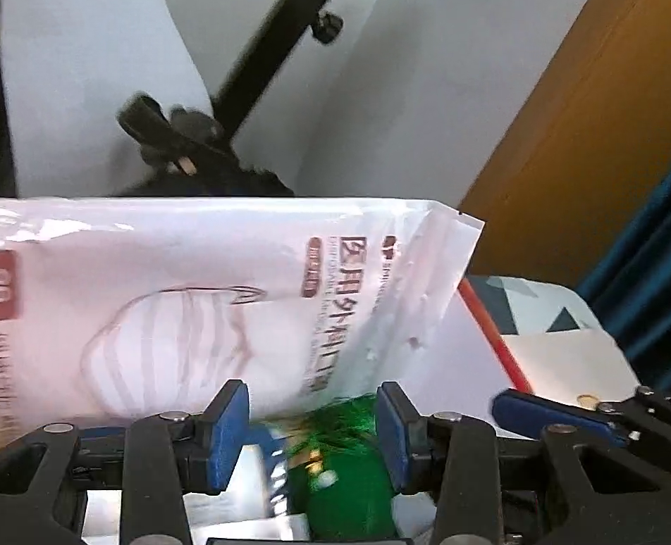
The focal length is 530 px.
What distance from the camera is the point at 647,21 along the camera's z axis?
1.651ft

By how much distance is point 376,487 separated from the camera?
0.793 ft

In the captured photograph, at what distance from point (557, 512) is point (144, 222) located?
0.181m

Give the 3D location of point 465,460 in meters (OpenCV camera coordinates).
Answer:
(0.022, 0.032, 0.084)

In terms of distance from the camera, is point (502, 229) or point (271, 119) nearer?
point (502, 229)

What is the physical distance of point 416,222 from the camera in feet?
0.905

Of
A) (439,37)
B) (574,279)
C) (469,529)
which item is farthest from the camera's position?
(574,279)

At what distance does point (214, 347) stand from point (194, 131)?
1.514ft

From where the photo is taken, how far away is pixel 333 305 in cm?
26.6

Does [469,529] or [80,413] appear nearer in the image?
[469,529]

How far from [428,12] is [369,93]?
21.7cm

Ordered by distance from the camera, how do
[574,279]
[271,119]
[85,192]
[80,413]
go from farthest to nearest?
[271,119]
[574,279]
[85,192]
[80,413]

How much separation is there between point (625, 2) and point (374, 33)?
0.601 metres

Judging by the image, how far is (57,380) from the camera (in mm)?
196

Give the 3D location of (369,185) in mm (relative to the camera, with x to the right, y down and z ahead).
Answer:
(64, -163, 979)

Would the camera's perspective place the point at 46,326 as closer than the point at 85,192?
Yes

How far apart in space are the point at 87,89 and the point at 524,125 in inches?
23.00

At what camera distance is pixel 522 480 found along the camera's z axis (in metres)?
0.090

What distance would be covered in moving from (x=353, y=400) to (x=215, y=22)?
0.856 metres

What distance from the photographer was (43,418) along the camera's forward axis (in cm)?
19.8

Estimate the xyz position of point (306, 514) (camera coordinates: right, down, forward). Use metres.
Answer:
(-0.013, 0.121, 0.243)

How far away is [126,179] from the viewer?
28.69 inches

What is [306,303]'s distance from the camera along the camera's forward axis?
25.6 cm
